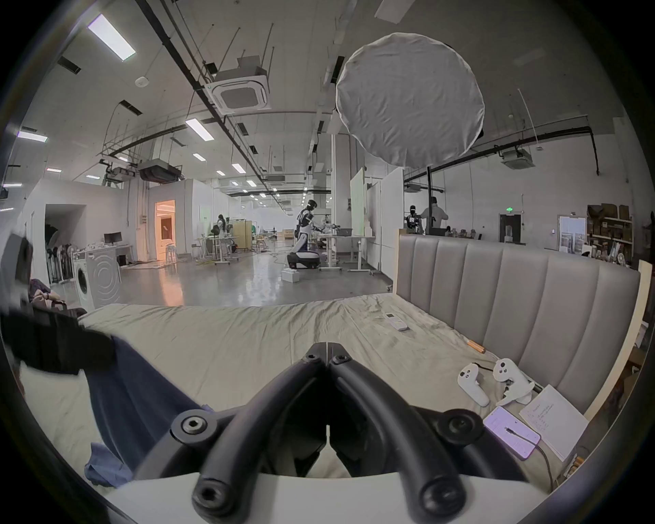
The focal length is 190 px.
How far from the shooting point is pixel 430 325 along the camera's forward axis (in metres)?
0.68

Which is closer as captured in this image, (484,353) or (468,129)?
(484,353)

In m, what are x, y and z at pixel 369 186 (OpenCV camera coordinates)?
(0.939, -1.715, 4.083)

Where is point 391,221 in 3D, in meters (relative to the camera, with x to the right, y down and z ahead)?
(1.017, -0.648, 2.936)

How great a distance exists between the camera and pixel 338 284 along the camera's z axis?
10.101 feet

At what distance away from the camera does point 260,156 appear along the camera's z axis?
23.173ft

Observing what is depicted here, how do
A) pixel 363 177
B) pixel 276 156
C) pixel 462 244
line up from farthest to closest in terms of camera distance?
pixel 276 156 > pixel 363 177 > pixel 462 244

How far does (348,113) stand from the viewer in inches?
36.78

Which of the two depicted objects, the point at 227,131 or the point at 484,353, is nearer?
the point at 484,353

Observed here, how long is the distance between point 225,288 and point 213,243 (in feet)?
11.69

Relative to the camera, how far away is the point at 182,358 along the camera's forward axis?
46.6cm

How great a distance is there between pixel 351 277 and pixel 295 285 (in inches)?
41.32

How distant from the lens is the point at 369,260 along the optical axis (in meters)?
4.32

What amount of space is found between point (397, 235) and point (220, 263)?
5353 mm

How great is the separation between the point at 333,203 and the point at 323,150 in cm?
255.6

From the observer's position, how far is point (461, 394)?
1.080 ft

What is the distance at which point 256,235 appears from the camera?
697.5 cm

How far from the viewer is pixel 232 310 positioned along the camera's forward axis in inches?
35.18

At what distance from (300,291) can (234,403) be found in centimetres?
244.9

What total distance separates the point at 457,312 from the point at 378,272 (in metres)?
3.21

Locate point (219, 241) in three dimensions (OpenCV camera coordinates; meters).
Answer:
(-3.377, -0.640, 5.399)

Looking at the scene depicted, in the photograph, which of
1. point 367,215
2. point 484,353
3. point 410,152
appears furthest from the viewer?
point 367,215

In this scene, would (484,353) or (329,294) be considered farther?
(329,294)
